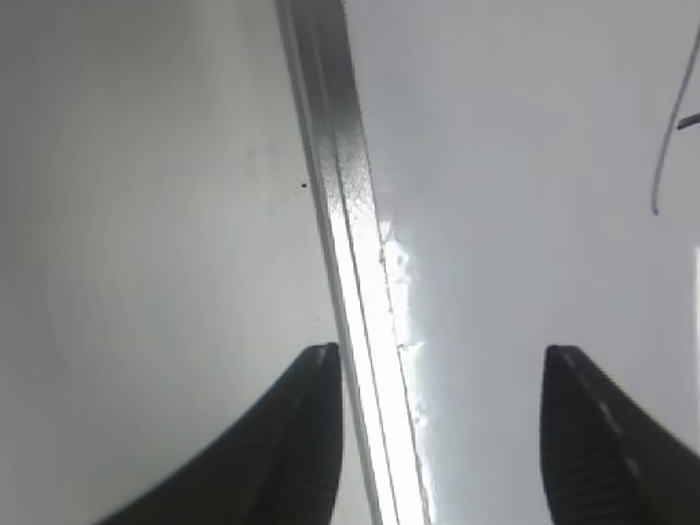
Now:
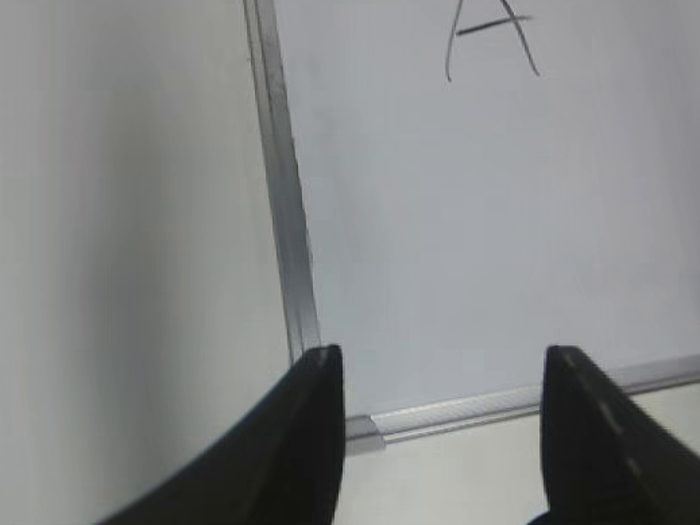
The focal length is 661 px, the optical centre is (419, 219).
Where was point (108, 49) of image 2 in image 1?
[28, 208]
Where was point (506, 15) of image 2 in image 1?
out of view
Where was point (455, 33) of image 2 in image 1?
[675, 125]
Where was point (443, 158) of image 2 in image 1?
[631, 343]
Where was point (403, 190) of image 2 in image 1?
hidden
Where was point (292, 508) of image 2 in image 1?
on the gripper
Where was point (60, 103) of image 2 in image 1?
out of view
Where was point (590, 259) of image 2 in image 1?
out of view
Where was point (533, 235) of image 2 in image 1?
out of view
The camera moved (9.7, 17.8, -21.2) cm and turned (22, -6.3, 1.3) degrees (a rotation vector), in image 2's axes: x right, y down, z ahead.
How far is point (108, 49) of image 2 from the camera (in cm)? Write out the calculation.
Same point in image 1: (28, 208)
Lens distortion: small
Corrected for the turn = (28, 208) rotated by (-22, 6.3, -1.3) degrees = (100, 475)
Disparity in y = 475 − 49 = 426 px
Pixels from centre = 475 − 219 = 256 px
Depth = (focal length × move down − pixels from centre × move ahead) / disparity = (661 × 17.8 − 256 × (-21.2)) / 426 = (11765.8 − (-5427.2)) / 426 = 17193 / 426 = 40.4 cm
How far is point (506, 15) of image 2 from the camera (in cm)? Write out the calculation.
Same point in image 1: out of view, so can't triangulate
Depth ≈ 44.8 cm
